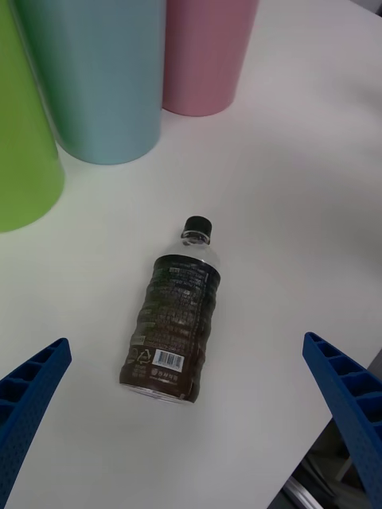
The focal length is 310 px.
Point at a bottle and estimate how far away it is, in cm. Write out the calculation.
Location: (174, 322)
Edges: (145, 297), (212, 317)
Apparent span = √((212 - 145)² + (317 - 297)²) = 70 px
True span ≈ 6.4 cm
Distance = focal length · true span / apparent span = 310 · 6.4 / 70 = 28.3 cm
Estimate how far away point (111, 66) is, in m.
0.32
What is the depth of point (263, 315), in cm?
32.7
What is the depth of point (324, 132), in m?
0.50
